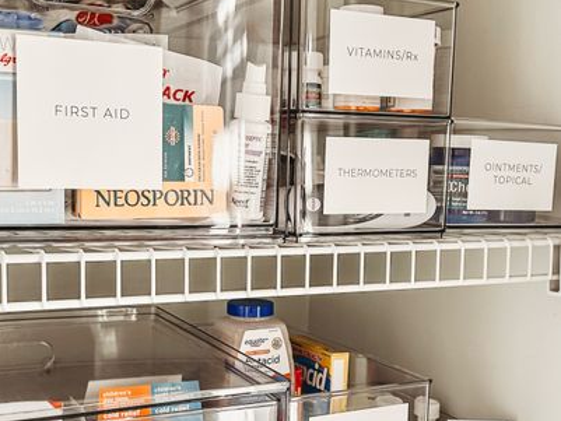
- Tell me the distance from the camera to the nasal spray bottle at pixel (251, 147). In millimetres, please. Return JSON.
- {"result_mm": 1141}
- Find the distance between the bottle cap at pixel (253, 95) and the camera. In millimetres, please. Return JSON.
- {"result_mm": 1145}
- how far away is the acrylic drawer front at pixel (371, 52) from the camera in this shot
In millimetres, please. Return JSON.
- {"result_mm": 1190}
